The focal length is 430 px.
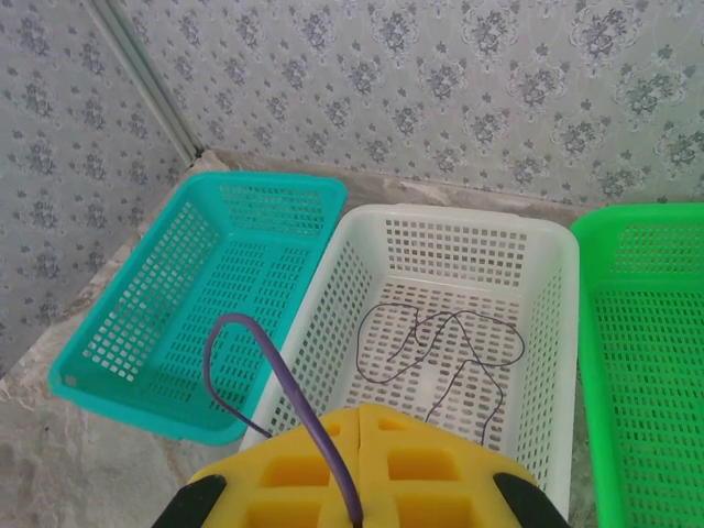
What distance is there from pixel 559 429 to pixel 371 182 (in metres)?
0.483

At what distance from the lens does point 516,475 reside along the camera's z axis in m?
0.062

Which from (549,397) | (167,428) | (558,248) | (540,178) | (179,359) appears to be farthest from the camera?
(540,178)

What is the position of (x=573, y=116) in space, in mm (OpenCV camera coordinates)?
(267, -180, 517)

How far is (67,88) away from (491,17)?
637 mm

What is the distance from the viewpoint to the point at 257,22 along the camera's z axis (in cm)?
60.3

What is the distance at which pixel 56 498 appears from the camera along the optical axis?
496 mm

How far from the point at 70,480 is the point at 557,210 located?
2.340 feet

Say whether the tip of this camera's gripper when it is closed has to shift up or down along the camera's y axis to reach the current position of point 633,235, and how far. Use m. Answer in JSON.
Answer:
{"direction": "up", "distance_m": 0.067}

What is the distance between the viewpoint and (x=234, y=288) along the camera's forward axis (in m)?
0.625

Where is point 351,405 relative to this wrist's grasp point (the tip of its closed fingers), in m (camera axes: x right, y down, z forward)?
(-0.003, 0.123, 0.391)

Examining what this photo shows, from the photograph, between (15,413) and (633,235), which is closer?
(633,235)

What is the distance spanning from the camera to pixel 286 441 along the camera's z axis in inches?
2.92

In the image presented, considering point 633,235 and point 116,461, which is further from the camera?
point 116,461

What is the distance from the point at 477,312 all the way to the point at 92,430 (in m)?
0.505

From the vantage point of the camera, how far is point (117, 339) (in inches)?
21.24

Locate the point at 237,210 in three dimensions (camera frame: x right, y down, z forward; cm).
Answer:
(-17.9, -8.3, 66.1)

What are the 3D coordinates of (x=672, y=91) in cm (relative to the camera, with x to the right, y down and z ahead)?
(33.9, -18.3, 45.2)

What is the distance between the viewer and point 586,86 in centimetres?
48.4

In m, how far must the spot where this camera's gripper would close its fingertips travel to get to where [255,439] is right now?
0.328

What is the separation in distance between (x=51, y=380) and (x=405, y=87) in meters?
0.559

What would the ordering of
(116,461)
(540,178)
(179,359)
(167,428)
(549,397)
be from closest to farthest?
(549,397)
(167,428)
(116,461)
(179,359)
(540,178)

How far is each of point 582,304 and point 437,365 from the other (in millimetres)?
169

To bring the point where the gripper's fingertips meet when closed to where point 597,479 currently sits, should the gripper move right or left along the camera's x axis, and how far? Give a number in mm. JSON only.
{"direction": "right", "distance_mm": 182}

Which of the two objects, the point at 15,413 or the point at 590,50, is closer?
the point at 590,50

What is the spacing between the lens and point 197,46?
2.255 feet

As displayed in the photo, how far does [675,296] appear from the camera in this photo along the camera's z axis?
48.3 cm
